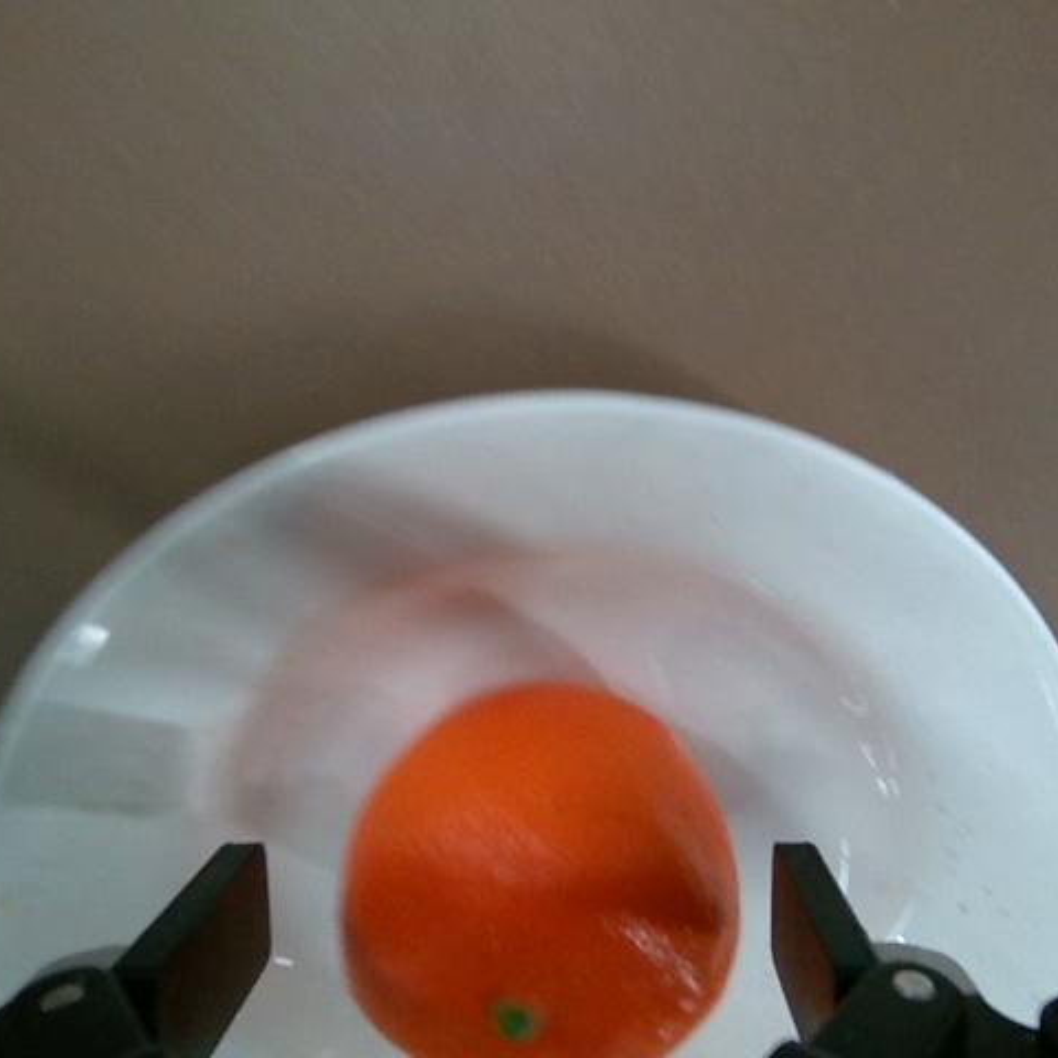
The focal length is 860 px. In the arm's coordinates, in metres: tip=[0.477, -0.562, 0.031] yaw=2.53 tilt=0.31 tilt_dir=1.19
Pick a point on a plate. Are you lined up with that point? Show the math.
Plate: pixel (748, 549)
Going straight down, the gripper lands at: (521, 861)
Error right in the picture ≈ 0.044 m
Error up in the picture ≈ 0.057 m
Picture right, in the arm's axes = (cos(yaw), sin(yaw)) = (cos(2.53), sin(2.53)) = (-0.819, 0.574)
Picture up, in the arm's axes = (-sin(yaw), cos(yaw)) = (-0.574, -0.819)
Move = error right × picture right + error up × picture up = 0.044 × (-0.819, 0.574) + 0.057 × (-0.574, -0.819) = (-0.069, -0.021) m
New position = tip + move = (0.477, -0.562) + (-0.069, -0.021) = (0.408, -0.583) m
Distance to move = √((-0.069)² + (-0.021)²) = 0.072 m
Lined up (within 0.02 m)? 0.072 ≥ 0.02, so no
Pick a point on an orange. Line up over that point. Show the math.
Orange: pixel (536, 871)
Going straight down, the gripper lands at: (521, 861)
Error right in the picture ≈ 0.003 m
Error up in the picture ≈ 0.015 m
Picture right, in the arm's axes = (cos(yaw), sin(yaw)) = (cos(2.53), sin(2.53)) = (-0.819, 0.574)
Picture up, in the arm's axes = (-sin(yaw), cos(yaw)) = (-0.574, -0.819)
Move = error right × picture right + error up × picture up = 0.003 × (-0.819, 0.574) + 0.015 × (-0.574, -0.819) = (-0.011, -0.011) m
New position = tip + move = (0.477, -0.562) + (-0.011, -0.011) = (0.466, -0.573) m
Distance to move = √((-0.011)² + (-0.011)²) = 0.016 m
Already lined up (within 0.02 m)? 0.016 < 0.02, so yes
